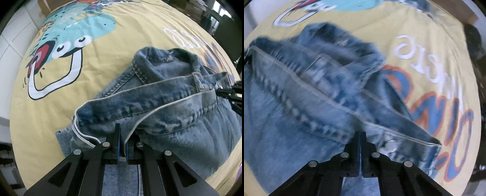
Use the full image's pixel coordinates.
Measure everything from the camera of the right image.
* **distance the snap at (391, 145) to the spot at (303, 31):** 236 millimeters
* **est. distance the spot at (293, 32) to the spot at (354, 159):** 309 millimeters
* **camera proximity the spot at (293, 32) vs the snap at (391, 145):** the snap at (391, 145)
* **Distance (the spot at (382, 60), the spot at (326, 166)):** 134 millimeters
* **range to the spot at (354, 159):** 70 millimeters
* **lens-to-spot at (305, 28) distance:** 135 millimeters
